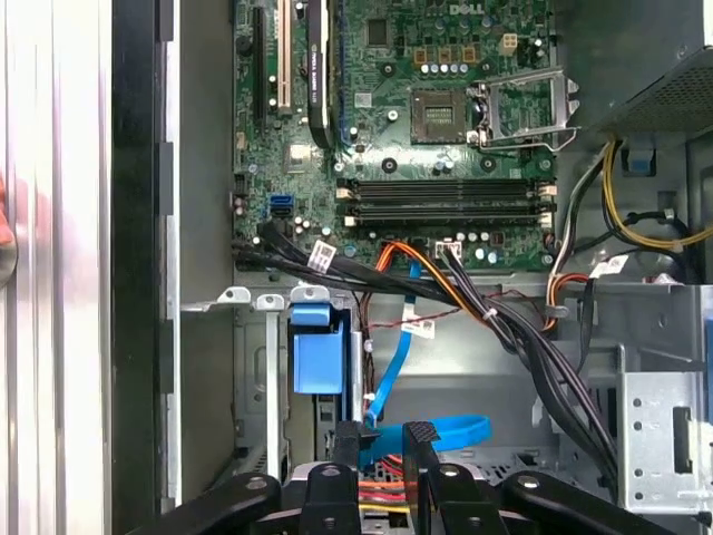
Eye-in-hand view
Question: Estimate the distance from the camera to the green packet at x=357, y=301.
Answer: Not found.

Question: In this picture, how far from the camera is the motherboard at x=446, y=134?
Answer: 337 mm.

